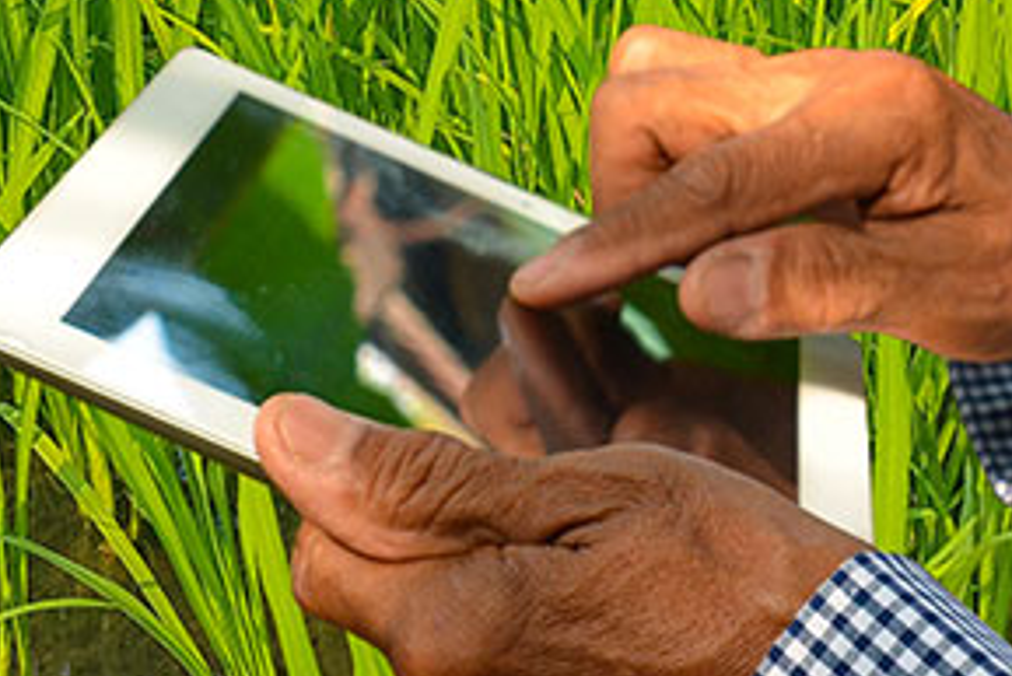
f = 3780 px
what length is the white tablet at pixel 369,299
(Unit: centimetres) Answer in a sentence. -> Based on the photo, the length of the white tablet at pixel 369,299 is estimated at 18.0cm.
